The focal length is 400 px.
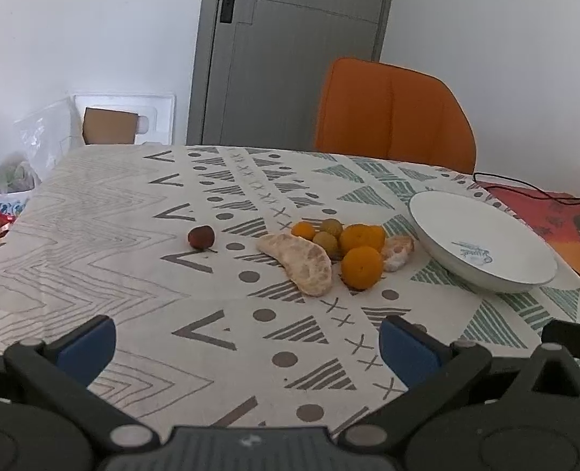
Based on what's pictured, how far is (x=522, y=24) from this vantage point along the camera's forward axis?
0.993 metres

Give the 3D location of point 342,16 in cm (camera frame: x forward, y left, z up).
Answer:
(165.5, -26.3, 101.0)

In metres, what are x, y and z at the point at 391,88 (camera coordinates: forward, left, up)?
(0.947, -0.262, 0.368)

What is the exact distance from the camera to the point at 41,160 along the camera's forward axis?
4.468 ft

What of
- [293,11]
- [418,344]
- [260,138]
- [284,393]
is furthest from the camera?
[260,138]

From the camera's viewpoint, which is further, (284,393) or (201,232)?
(201,232)

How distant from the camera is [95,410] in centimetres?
6.3

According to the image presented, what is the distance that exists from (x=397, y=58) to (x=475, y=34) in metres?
0.519

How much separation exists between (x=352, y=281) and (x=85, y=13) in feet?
5.342

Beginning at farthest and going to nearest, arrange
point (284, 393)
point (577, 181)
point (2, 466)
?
point (577, 181), point (284, 393), point (2, 466)

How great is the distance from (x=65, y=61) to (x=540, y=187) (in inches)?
72.17

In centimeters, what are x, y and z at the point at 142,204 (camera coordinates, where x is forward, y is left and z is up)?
(41.4, 15.9, 3.4)

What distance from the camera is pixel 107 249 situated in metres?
0.331

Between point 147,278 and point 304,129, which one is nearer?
point 147,278

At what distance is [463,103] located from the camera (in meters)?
1.318

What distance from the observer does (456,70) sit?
52.27 inches

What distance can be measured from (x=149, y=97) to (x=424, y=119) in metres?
1.170

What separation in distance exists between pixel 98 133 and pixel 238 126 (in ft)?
2.085

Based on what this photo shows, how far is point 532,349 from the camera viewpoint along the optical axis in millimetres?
325

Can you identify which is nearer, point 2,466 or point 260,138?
point 2,466

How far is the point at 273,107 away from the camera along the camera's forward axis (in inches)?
70.60

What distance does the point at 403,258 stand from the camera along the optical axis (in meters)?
0.397

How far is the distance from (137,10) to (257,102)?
2.254ft
